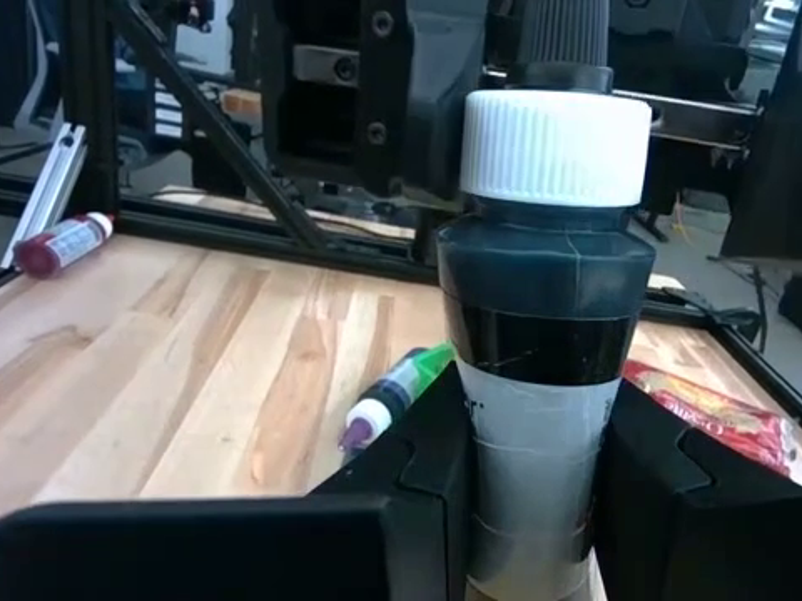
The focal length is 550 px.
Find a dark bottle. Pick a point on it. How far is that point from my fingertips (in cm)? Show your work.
Where the fingertips would meet: at (534, 387), depth ~ 10.9 cm
Dark bottle: at (545, 266), depth ~ 7.4 cm
Ahead = object depth - fingertip depth = 7.4 - 10.9 = -3.5 cm
Right of the fingertips ~ -0.2 cm
Down from the fingertips ~ -2.2 cm
Distance = sqrt(ahead**2 + right**2 + down**2) = sqrt((-3.5)**2 + (-0.2)**2 + (-2.2)**2) = 4.1 cm
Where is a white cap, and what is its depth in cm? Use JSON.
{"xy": [553, 142], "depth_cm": 7.3}
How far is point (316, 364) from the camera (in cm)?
44.3
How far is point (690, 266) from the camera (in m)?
3.68
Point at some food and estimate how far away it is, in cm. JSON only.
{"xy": [754, 431], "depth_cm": 46.6}
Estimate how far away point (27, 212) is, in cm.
48.1
